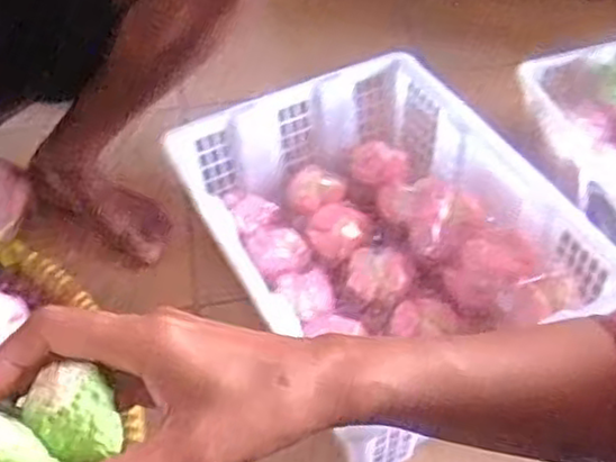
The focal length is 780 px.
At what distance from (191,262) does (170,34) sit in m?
0.289

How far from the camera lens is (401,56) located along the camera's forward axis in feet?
3.361

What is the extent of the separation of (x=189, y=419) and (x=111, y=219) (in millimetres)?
758

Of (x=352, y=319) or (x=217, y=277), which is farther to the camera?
(x=217, y=277)

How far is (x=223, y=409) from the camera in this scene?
30.4cm

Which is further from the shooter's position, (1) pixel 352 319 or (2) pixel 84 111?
(2) pixel 84 111

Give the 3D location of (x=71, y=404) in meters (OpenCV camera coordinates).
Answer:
(-0.090, 0.066, 0.303)

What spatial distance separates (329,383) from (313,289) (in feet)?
1.900

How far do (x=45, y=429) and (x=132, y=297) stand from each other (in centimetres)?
73.3

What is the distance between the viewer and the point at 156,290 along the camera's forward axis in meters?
1.022

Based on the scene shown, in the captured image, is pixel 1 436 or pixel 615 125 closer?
pixel 1 436

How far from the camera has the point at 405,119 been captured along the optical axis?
1.073 m

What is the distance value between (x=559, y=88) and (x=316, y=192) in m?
0.347

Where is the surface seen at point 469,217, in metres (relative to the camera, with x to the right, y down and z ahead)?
(0.185, -0.015, 0.884)

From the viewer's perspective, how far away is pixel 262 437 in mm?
310

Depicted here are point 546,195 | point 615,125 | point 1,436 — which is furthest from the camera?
point 615,125

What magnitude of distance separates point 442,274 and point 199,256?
31.7cm

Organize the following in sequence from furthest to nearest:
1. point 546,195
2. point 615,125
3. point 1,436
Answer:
point 615,125 → point 546,195 → point 1,436

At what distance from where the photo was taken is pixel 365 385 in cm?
33.2

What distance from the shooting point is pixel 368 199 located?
1035 millimetres

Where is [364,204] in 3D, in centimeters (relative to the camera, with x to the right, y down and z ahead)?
(7.6, -3.6, 103.3)

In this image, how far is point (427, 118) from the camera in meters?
1.053

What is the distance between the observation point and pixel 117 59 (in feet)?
3.216
